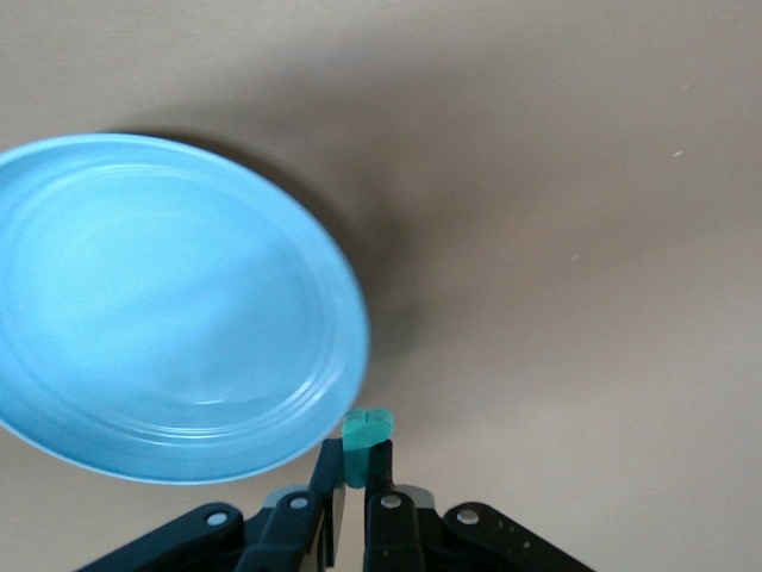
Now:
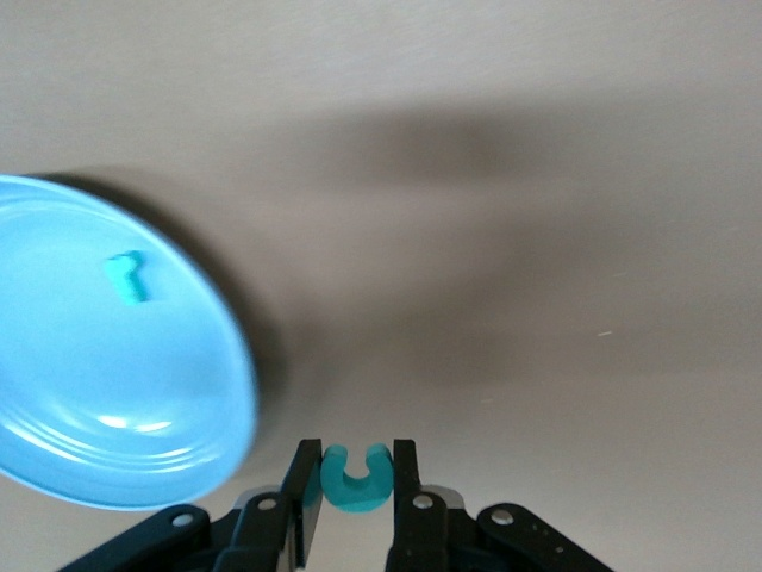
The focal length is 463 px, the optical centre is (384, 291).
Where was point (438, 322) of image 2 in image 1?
[521, 187]
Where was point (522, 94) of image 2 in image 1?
out of view
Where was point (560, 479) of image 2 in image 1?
[654, 315]
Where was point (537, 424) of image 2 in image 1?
[627, 266]
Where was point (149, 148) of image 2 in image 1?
[190, 77]
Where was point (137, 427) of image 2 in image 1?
[237, 393]
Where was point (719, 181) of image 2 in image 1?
out of view
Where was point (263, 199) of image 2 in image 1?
[324, 102]
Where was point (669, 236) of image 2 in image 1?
[733, 29]
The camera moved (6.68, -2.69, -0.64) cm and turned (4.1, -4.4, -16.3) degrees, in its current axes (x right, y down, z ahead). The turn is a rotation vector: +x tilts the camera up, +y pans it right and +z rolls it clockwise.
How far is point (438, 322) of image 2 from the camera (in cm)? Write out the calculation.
Match in image 1: (521, 187)
Lens distortion: small
Without the rotation = (521, 187) rotated by (-4.1, 4.4, 16.3) degrees = (578, 267)
Shift in x = 578 - 438 = 140 px
Pixels from centre = 578 - 384 = 194 px
Depth = (focal length * move right - pixels from centre * move ahead) / shift = (463 * 6.68 - 194 * (-0.64)) / 140 = (3092.84 - (-124.16)) / 140 = 3217 / 140 = 23.0 cm
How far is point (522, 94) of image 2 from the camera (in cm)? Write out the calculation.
Match in image 1: out of view, so can't triangulate
Depth ≈ 18.3 cm
